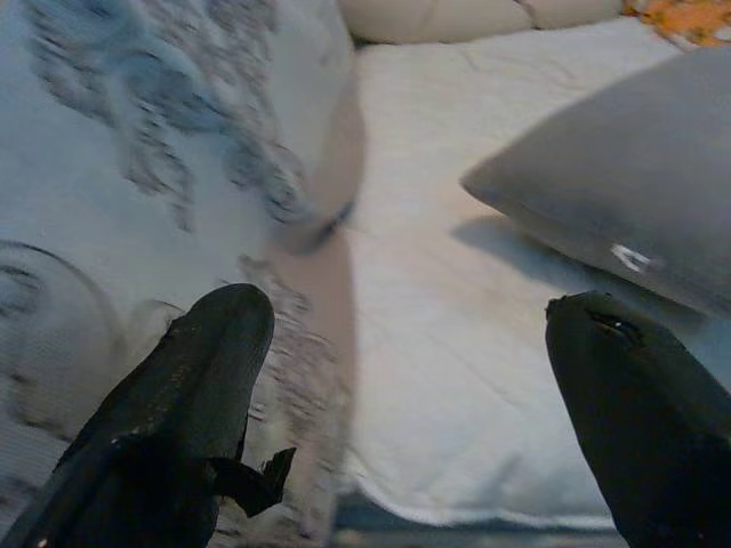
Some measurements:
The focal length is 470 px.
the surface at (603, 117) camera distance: 0.389 m
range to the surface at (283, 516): 0.204 m
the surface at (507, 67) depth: 0.868 m
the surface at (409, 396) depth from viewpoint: 0.336 m
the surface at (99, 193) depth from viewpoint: 0.177 m
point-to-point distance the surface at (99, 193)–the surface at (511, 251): 0.364 m
